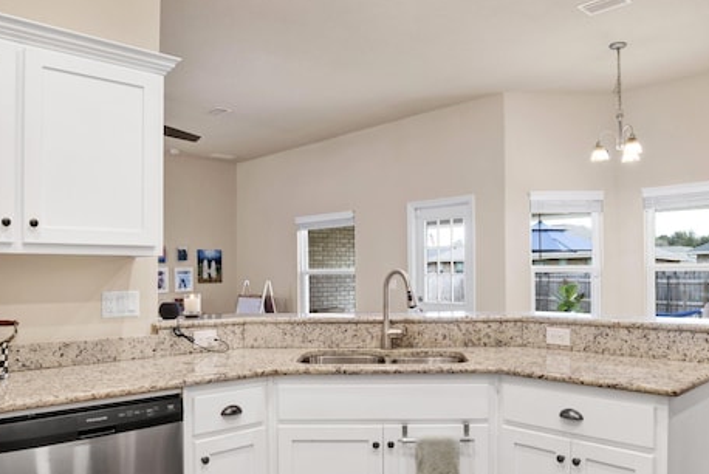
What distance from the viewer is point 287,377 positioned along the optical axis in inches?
93.1

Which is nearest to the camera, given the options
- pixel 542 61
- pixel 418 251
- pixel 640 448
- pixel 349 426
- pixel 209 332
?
pixel 640 448

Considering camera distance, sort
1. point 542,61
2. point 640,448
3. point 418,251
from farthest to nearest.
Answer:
point 418,251, point 542,61, point 640,448

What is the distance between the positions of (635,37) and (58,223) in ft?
12.4

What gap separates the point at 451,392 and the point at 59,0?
7.32 feet

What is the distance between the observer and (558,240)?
5.42 meters

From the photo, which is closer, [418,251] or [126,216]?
[126,216]

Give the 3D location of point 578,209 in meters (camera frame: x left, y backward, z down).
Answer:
(-2.02, -5.40, -0.24)

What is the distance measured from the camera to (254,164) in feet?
26.6

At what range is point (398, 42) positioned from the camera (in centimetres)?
420

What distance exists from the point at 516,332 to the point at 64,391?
1.98 meters

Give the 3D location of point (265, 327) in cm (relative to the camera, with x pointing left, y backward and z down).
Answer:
(43, -296, 45)

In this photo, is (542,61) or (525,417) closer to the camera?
(525,417)

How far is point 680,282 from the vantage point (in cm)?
508

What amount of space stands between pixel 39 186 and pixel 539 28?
10.4 feet

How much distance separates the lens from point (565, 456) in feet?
6.95

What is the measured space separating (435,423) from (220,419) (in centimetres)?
83

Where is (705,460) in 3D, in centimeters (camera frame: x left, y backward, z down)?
(-131, -217, 83)

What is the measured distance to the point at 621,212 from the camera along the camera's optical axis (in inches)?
211

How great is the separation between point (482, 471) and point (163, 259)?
584 cm

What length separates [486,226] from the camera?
5.38m

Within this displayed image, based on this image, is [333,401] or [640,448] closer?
[640,448]

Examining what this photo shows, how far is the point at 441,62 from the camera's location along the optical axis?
4576 mm
